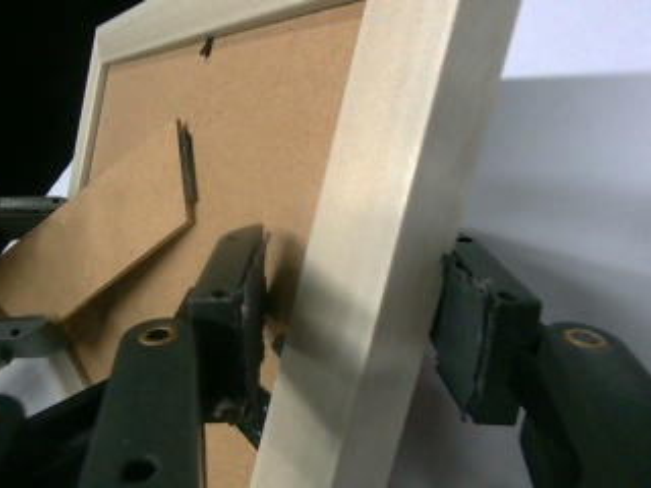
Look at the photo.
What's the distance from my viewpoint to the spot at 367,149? ~8.0 cm
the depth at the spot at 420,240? ~7.8 cm
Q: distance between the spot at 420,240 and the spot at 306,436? ~4.3 cm
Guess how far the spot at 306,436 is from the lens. ~8.5 cm
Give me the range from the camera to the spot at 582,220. ~13.9 cm
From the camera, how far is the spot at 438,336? ~8.7 cm
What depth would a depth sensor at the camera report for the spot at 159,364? ~6.1 cm
